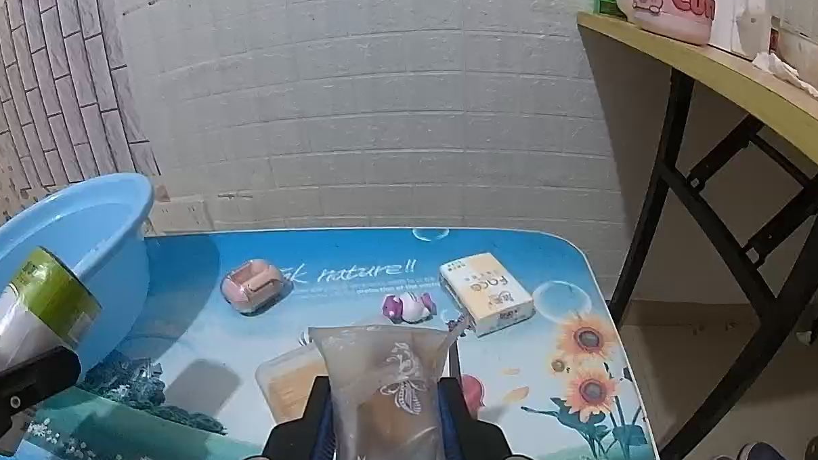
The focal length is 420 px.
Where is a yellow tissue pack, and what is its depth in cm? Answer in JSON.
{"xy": [485, 293], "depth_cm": 28.9}
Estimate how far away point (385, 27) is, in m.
0.623
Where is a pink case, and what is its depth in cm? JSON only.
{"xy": [251, 286], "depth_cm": 30.6}
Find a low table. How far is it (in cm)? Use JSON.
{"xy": [586, 425], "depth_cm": 22.0}
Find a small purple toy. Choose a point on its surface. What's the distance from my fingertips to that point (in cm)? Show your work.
Where the fingertips would meet: at (387, 394), depth ~ 12.9 cm
Small purple toy: at (407, 307), depth ~ 29.3 cm
Ahead = object depth - fingertip depth = 29.3 - 12.9 = 16.4 cm
Right of the fingertips ~ 1.5 cm
Down from the fingertips ~ -1.7 cm
Total distance = sqrt(ahead**2 + right**2 + down**2) = sqrt(16.4**2 + 1.5**2 + (-1.7)**2) = 16.6 cm
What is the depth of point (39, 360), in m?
0.126
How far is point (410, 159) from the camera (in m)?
0.786
